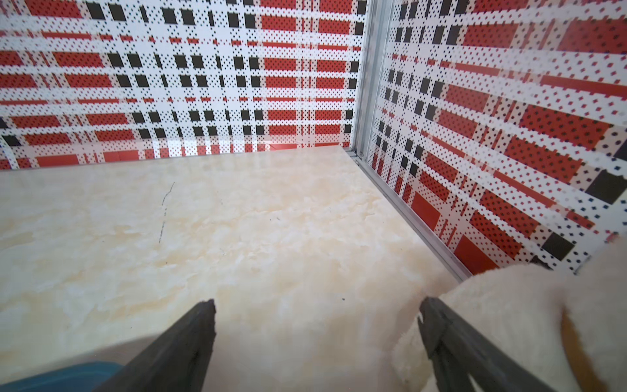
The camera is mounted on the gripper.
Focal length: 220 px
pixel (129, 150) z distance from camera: 49 centimeters
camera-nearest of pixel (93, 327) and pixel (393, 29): pixel (93, 327)
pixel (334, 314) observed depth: 23 centimeters
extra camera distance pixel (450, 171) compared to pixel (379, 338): 13 centimeters
